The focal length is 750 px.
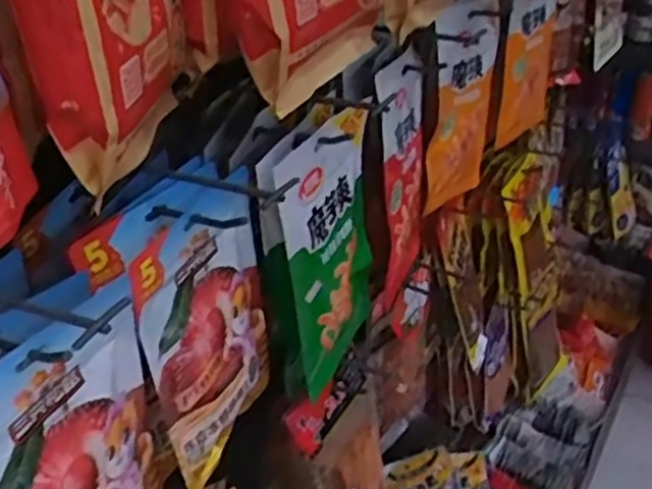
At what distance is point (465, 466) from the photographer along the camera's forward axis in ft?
4.301

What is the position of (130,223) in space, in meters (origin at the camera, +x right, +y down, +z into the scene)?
(-0.137, -0.015, 0.525)

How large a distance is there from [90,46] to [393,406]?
69.4 cm

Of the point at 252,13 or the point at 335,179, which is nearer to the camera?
the point at 252,13

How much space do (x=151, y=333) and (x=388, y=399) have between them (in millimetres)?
518

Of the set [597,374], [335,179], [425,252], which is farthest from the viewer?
[597,374]

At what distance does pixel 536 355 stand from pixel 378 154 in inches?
31.44

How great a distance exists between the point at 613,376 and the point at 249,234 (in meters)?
1.192

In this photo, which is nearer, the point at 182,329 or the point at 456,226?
the point at 182,329

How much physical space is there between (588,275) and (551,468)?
0.438 meters

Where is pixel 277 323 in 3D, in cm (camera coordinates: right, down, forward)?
(-4.2, 6.8, 64.8)

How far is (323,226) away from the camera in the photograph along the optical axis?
2.061ft

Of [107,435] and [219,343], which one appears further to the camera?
[219,343]

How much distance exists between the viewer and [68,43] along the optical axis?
37.8 centimetres

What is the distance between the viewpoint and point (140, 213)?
52.8 cm

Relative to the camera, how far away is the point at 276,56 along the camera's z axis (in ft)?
1.676

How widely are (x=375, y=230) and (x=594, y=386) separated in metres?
0.964

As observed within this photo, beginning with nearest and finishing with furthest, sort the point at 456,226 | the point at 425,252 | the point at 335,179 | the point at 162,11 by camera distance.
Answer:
the point at 162,11, the point at 335,179, the point at 425,252, the point at 456,226

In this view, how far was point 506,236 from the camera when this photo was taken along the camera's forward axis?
1.074 m

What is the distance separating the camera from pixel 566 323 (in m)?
1.546

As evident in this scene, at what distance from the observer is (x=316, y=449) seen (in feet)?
2.416

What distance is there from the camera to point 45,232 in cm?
53.8

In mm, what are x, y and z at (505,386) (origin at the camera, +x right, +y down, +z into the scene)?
(331, 262, 1375)
